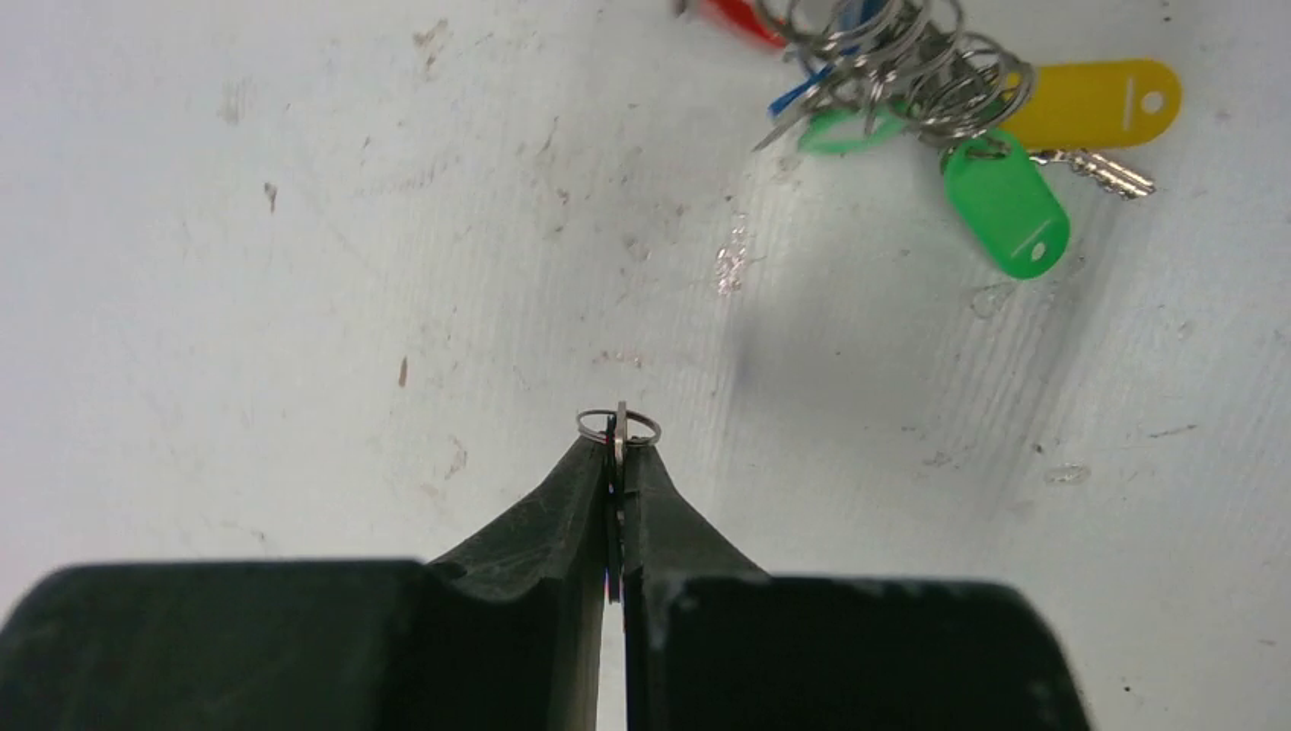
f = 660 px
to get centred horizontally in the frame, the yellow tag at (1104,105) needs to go left.
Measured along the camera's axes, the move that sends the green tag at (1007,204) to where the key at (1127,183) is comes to 3.2 centimeters right, 0.5 centimeters up and 0.3 centimeters back.
